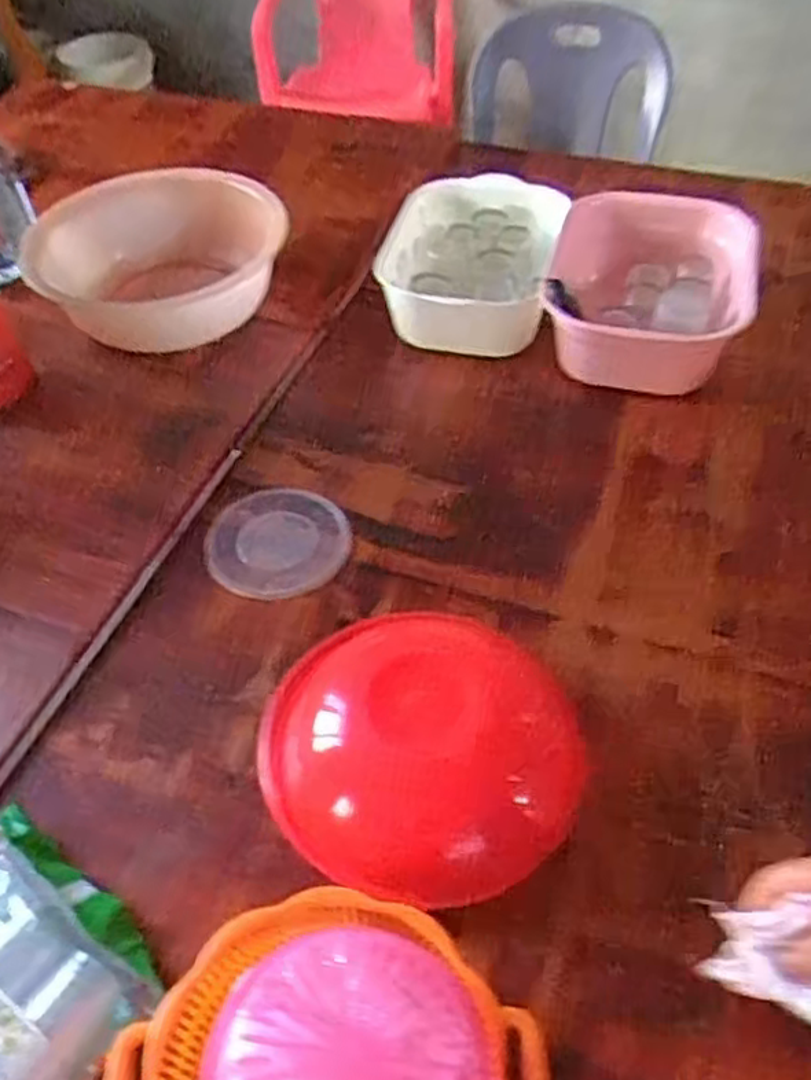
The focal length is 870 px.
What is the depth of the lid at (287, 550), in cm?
90.6
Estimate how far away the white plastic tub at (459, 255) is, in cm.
110.6
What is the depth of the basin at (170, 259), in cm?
110.3
